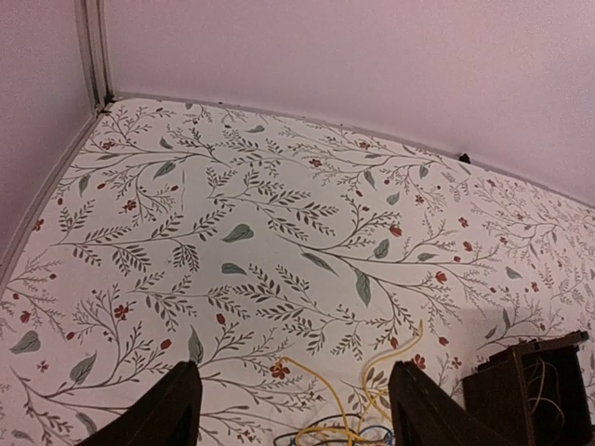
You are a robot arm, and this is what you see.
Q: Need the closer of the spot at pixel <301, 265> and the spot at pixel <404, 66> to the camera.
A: The spot at pixel <301, 265> is closer to the camera.
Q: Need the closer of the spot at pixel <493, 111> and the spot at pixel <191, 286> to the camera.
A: The spot at pixel <191, 286> is closer to the camera.
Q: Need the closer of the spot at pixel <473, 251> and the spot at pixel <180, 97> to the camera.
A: The spot at pixel <473, 251> is closer to the camera.
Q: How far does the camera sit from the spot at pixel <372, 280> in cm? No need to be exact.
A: Approximately 30 centimeters.
